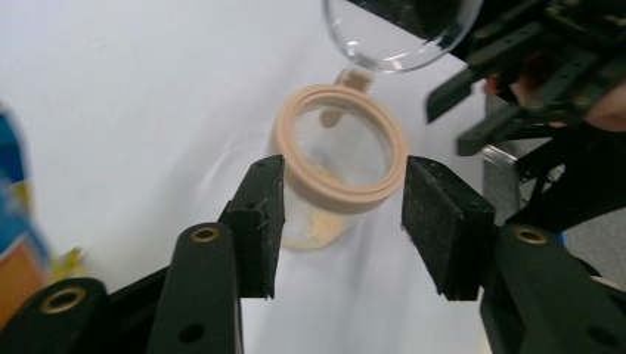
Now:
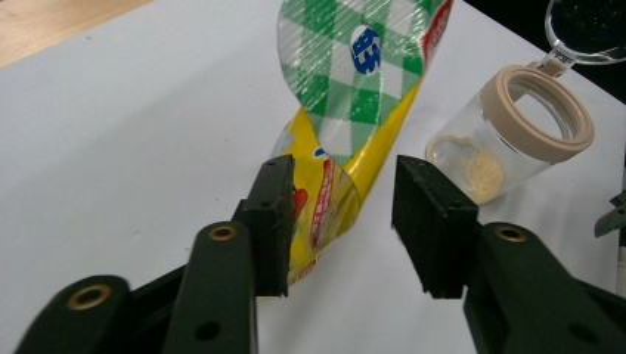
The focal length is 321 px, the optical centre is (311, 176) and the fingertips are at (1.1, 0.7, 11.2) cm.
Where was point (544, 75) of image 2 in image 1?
[352, 94]
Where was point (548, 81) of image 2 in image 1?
[357, 100]
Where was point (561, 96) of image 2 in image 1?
[375, 115]
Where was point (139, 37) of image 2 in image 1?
out of view
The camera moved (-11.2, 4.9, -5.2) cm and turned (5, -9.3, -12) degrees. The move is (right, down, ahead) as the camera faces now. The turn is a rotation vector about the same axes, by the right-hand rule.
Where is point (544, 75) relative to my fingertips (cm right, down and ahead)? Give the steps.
Match in image 1: (352, 94)
Lens distortion: small
With the camera's turn undone = (352, 94) rotated by (-5, 9.3, 12) degrees = (419, 137)
Parallax in x = 419 − 544 = -125 px
Pixels from centre = 419 − 311 = 108 px
Depth = (focal length × move right − pixels from centre × move ahead) ÷ parallax = (321 × (-11.2) − 108 × (-5.2)) ÷ (-125) = (-3595.2 − (-561.6)) ÷ (-125) = -3033.6 ÷ (-125) = 24.3 cm
Right of the camera ≈ 17.8 cm
Down from the camera ≈ -7.7 cm
From the fingertips = (right, down, depth) − fingertips = (17.8, -7.7, 24.3) − (1.1, 0.7, 11.2) = (16.7, -8.4, 13.1) cm
Would the fingertips close on that exact spot? no
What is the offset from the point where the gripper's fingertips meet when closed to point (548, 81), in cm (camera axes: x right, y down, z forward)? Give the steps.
Match in image 1: (357, 100)
Lens distortion: small
With the camera's turn undone = (357, 100) rotated by (-5, 9.3, 12) degrees = (423, 143)
Parallax in x = 423 − 548 = -125 px
Pixels from centre = 423 − 311 = 112 px
Depth = (focal length × move right − pixels from centre × move ahead) ÷ parallax = (321 × (-11.2) − 112 × (-5.2)) ÷ (-125) = (-3595.2 − (-582.4)) ÷ (-125) = -3012.8 ÷ (-125) = 24.1 cm
Right of the camera ≈ 18.0 cm
Down from the camera ≈ -7.2 cm
From the fingertips = (right, down, depth) − fingertips = (18.0, -7.2, 24.1) − (1.1, 0.7, 11.2) = (16.9, -7.9, 12.9) cm
Would the fingertips close on that exact spot? no
